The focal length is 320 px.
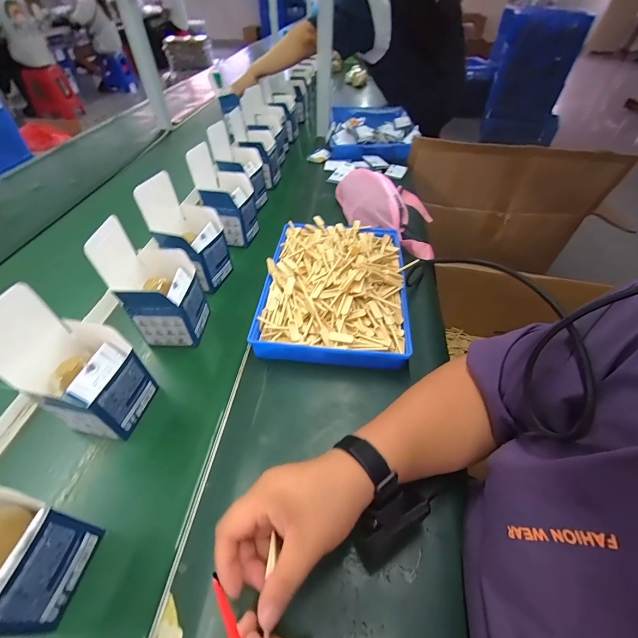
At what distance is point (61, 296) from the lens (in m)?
0.534

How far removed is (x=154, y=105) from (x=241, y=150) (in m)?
0.588

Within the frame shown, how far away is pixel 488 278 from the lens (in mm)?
890

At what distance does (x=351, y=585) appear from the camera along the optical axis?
30.4cm

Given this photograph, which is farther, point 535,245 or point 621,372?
point 535,245

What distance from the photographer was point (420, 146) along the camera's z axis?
0.924m

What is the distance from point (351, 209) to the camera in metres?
0.756

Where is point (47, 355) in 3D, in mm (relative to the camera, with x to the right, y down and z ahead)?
(-305, 41, 356)

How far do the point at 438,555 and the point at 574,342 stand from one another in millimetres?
238

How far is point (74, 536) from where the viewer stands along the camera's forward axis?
0.294 meters

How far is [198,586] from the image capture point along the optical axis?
30.5cm

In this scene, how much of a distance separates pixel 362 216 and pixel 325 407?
42.0cm

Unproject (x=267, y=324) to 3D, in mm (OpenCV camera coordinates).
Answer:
(-77, 9, 476)

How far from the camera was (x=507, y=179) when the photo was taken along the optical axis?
96.0 centimetres

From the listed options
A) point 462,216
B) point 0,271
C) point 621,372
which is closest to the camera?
point 621,372

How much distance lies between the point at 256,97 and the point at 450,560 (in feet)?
3.714

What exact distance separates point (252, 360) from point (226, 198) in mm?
331

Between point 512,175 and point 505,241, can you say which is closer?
point 512,175

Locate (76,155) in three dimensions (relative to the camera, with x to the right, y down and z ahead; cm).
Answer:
(-85.6, -57.6, 111.9)

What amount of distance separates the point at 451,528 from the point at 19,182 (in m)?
1.413

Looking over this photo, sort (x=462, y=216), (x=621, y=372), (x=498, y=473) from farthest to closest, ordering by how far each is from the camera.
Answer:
1. (x=462, y=216)
2. (x=498, y=473)
3. (x=621, y=372)

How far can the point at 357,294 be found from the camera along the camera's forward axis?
488 millimetres

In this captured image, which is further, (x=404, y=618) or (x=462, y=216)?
(x=462, y=216)
